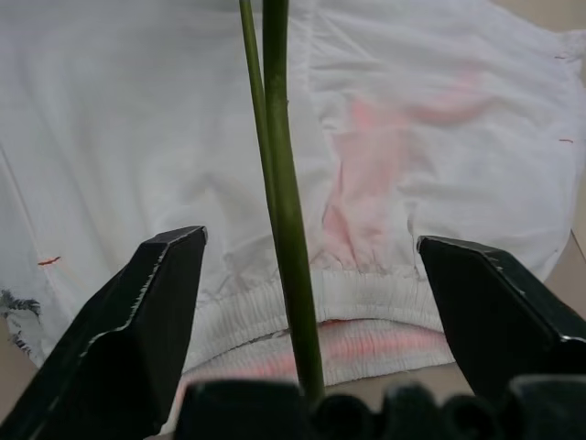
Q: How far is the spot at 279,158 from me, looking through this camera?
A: 0.089 metres
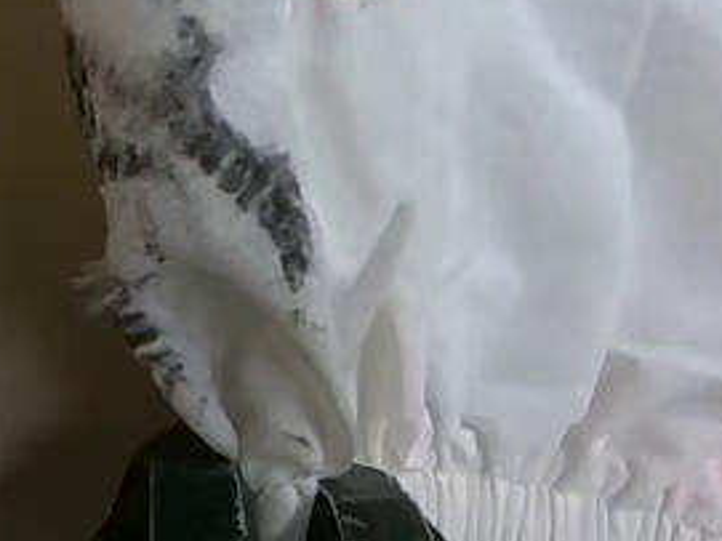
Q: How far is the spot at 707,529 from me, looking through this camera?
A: 0.141 metres
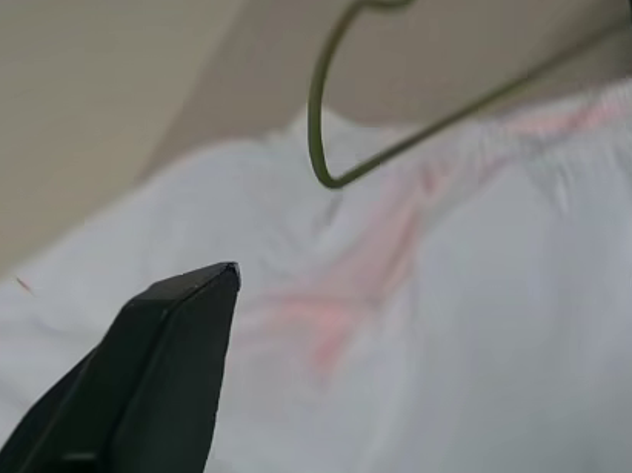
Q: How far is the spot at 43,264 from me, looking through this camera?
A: 0.423 metres
